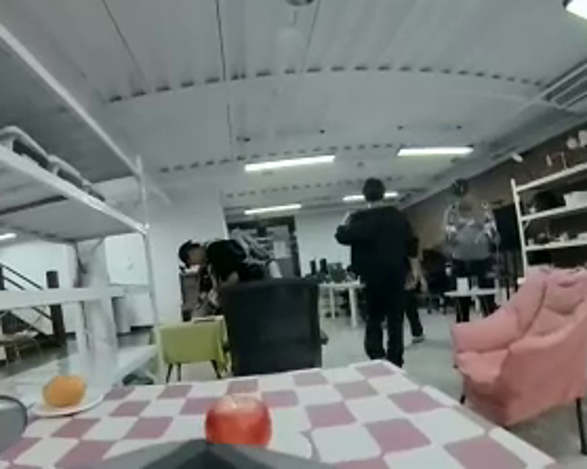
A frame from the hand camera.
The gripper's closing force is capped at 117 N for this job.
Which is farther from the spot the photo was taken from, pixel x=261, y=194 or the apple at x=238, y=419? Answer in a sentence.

Measured from the camera, the farther of pixel x=261, y=194 and the apple at x=238, y=419 is pixel x=261, y=194.

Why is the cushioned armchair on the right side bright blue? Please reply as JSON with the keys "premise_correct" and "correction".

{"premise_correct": false, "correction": "The armchair on the right is pink, not bright blue."}

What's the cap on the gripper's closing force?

117 N

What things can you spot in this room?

I can see a table with fruit on it, a few chairs, several people, shelving on both sides and ceiling lights.

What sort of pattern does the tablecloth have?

A checkered pattern

